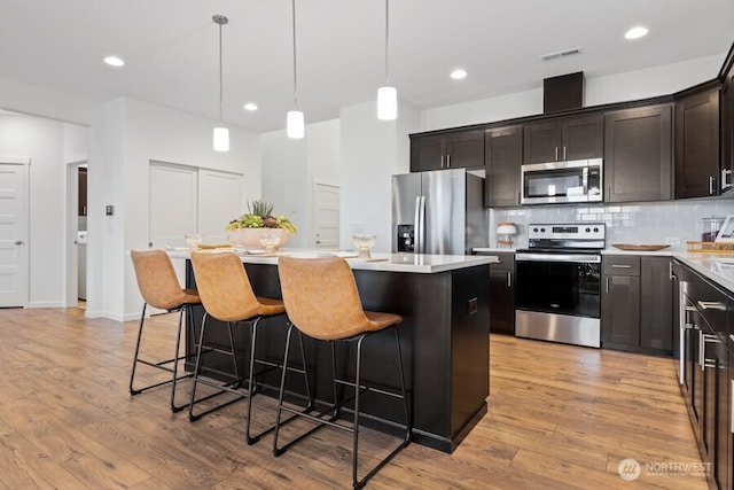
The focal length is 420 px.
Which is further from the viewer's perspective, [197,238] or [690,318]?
[197,238]

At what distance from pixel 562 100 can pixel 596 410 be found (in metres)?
3.27

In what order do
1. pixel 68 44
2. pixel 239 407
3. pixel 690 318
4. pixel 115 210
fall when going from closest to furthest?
pixel 690 318 < pixel 239 407 < pixel 68 44 < pixel 115 210

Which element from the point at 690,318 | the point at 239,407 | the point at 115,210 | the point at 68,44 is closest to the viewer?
the point at 690,318

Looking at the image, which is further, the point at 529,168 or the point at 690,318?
the point at 529,168

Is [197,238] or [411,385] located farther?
[197,238]

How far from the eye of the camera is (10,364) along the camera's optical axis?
136 inches

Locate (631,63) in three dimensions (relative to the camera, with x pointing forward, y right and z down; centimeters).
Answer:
(420, 263, -180)

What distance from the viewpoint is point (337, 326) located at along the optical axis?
190 centimetres

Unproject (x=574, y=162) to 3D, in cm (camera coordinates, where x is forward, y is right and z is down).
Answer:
(438, 215, -86)

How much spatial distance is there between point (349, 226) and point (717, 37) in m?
4.13

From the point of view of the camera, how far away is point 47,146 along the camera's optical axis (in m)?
6.35

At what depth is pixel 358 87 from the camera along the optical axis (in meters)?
4.93

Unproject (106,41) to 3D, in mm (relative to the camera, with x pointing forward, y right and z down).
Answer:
(3805, -2352, -1830)

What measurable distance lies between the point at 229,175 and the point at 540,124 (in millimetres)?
4542

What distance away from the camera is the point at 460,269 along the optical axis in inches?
87.0

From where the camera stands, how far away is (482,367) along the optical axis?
2.47 meters

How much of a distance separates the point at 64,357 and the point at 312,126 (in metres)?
5.52

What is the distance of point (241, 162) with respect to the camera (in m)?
6.80

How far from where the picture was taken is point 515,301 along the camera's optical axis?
4434 millimetres

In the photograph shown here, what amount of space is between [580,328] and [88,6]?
499cm

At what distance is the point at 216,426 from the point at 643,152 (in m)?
4.35

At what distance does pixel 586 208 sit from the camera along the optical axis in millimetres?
4566
